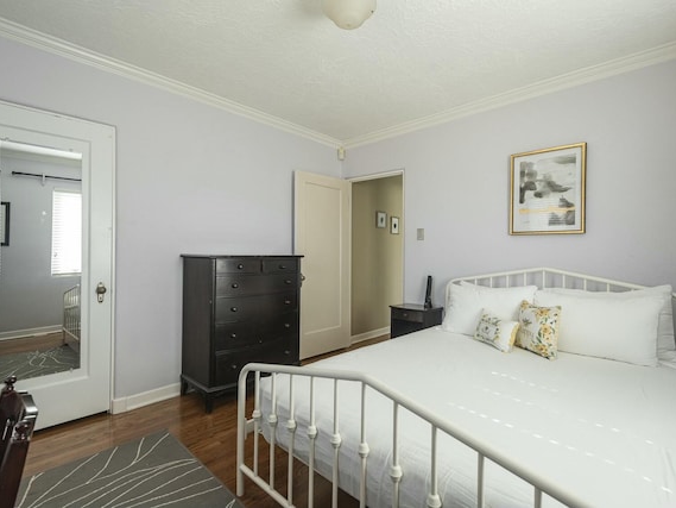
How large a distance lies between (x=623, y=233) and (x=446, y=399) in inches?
76.2

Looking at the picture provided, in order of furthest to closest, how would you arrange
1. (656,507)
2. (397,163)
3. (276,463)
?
(397,163), (276,463), (656,507)

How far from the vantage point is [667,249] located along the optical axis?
2.29 m

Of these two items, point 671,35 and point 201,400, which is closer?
point 671,35

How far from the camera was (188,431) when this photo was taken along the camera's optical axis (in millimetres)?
2373

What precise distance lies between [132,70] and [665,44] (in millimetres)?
3644

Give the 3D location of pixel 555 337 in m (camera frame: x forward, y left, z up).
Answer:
(2.18, -1.35, -0.52)

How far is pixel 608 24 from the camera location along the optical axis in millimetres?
2046

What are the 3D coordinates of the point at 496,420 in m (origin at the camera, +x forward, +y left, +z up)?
(1.36, -0.61, -0.64)

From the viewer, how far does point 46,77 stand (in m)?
2.32

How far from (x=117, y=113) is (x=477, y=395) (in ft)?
9.81

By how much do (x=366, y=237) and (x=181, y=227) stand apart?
258 cm

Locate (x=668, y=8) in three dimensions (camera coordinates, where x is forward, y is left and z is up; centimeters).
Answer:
(191, -180, 134)

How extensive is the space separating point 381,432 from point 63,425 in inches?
94.1

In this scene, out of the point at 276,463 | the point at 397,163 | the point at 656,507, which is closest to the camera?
the point at 656,507

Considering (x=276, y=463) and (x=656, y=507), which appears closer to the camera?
(x=656, y=507)

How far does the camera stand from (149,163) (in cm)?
277

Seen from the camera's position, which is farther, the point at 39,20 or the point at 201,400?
the point at 201,400

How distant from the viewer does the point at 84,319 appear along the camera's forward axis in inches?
98.4

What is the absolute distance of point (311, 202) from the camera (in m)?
3.90

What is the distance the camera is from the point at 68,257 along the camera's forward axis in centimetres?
244

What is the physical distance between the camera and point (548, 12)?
76.7 inches

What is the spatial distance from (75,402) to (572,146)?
4037 mm
